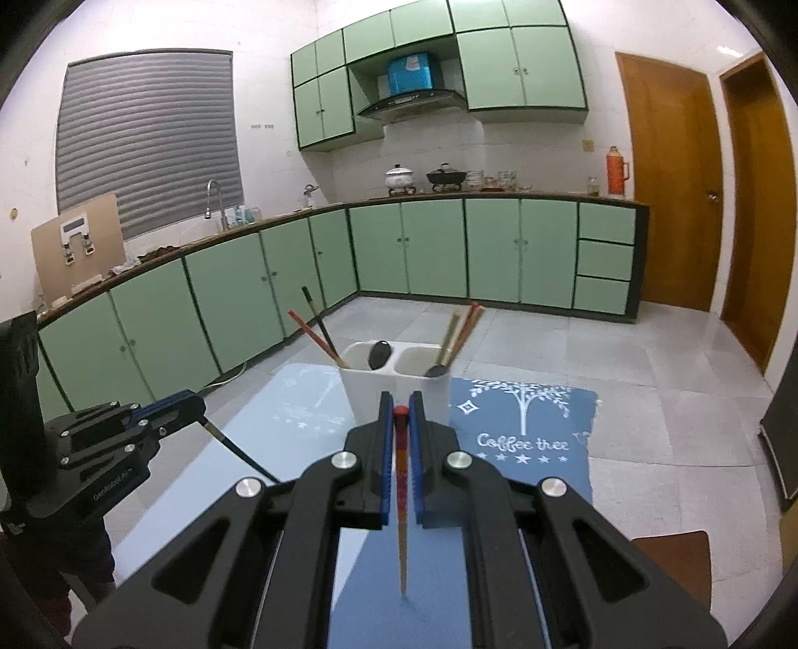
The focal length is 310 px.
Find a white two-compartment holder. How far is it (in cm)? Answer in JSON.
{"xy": [400, 375], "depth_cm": 37.0}
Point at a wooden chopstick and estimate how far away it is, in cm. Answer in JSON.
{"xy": [314, 336], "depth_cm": 38.6}
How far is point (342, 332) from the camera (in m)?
1.960
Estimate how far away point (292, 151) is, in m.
2.270
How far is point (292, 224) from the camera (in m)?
1.797
